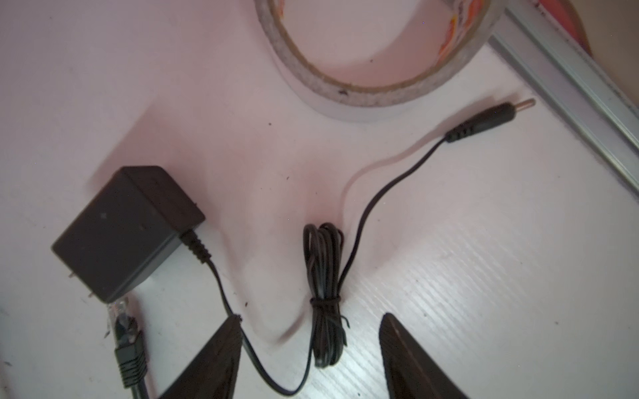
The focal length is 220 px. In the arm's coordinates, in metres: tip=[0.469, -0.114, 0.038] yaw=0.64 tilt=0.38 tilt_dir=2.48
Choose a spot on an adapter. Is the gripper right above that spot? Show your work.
Adapter: pixel (118, 240)
Going straight down, the gripper lands at: (308, 297)
Offset right in the image ~ -0.083 m
Offset up in the image ~ 0.033 m
Image right, in the arm's axes = (cos(yaw), sin(yaw)) = (cos(0.64), sin(0.64)) = (0.802, 0.597)
Image up, in the arm's axes = (-sin(yaw), cos(yaw)) = (-0.597, 0.802)
Move = offset right * image right + offset up * image up = -0.083 * (0.802, 0.597) + 0.033 * (-0.597, 0.802) = (-0.086, -0.023) m
New position = tip + move = (0.469, -0.114) + (-0.086, -0.023) = (0.383, -0.137) m
Distance to move = sqrt((-0.086)**2 + (-0.023)**2) = 0.089 m
Lined up (within 0.02 m)? 0.089 >= 0.02, so no
